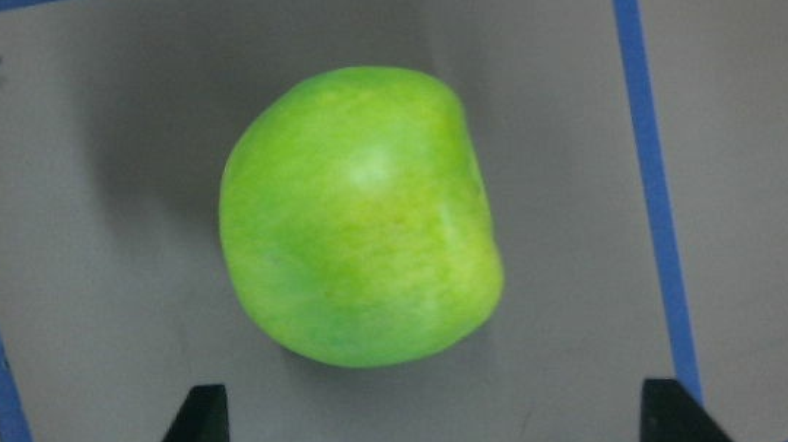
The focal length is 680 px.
Query: Estimate the camera's range to the green apple.
Result: 18.2 cm
Query: Is the green apple rightward of where the gripper currently is? (yes/no)
Result: no
Query: image from the wrist: is it up or down to get on the green apple
Result: up
